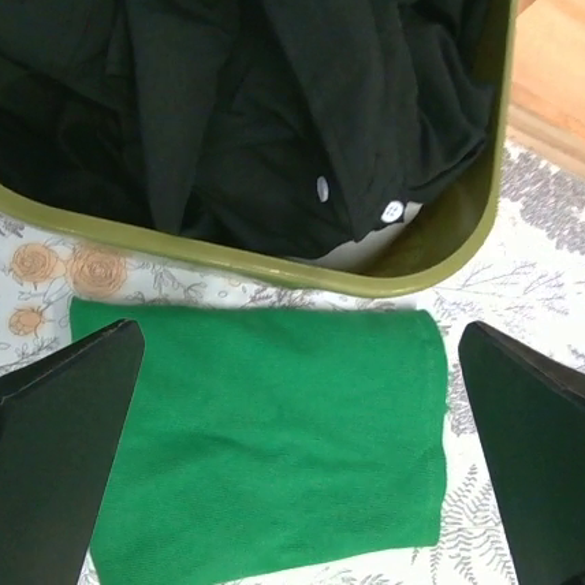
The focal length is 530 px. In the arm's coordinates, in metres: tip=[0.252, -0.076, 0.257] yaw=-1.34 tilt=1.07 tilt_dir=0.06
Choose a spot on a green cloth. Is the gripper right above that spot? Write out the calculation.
Green cloth: pixel (279, 447)
Going straight down, the gripper lands at: (203, 344)
Gap right in the picture ≈ 0.055 m
Gap up in the picture ≈ -0.071 m
Picture right, in the arm's axes = (cos(yaw), sin(yaw)) = (cos(-1.34), sin(-1.34)) = (0.229, -0.973)
Picture up, in the arm's axes = (-sin(yaw), cos(yaw)) = (0.973, 0.229)
Move = gap right * picture right + gap up * picture up = 0.055 * (0.229, -0.973) + (-0.071) * (0.973, 0.229) = (-0.056, -0.070) m
Goal = tip + move = (0.252, -0.076) + (-0.056, -0.070) = (0.196, -0.146) m
Distance to move = sqrt((-0.056)^2 + (-0.070)^2) = 0.090 m
Lined up (within 0.02 m)? 0.090 >= 0.02, so no
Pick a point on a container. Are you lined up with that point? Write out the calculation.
Container: pixel (453, 226)
Going straight down, the gripper lands at: (203, 344)
Gap right in the picture ≈ 0.116 m
Gap up in the picture ≈ 0.062 m
Picture right, in the arm's axes = (cos(yaw), sin(yaw)) = (cos(-1.34), sin(-1.34)) = (0.229, -0.973)
Picture up, in the arm's axes = (-sin(yaw), cos(yaw)) = (0.973, 0.229)
Move = gap right * picture right + gap up * picture up = 0.116 * (0.229, -0.973) + 0.062 * (0.973, 0.229) = (0.087, -0.099) m
Goal = tip + move = (0.252, -0.076) + (0.087, -0.099) = (0.339, -0.175) m
Distance to move = sqrt(0.087^2 + (-0.099)^2) = 0.132 m
Lined up (within 0.02 m)? 0.132 >= 0.02, so no
